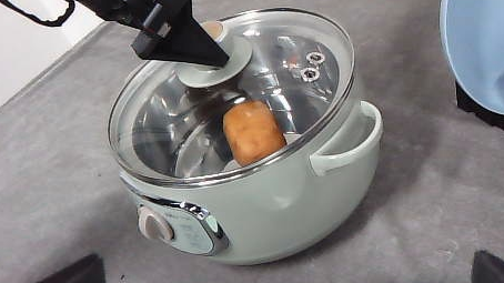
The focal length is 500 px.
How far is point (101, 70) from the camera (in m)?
0.85
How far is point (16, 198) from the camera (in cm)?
66.8
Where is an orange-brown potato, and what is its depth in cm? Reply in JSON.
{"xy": [252, 132], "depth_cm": 47.0}
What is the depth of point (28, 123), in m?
0.79
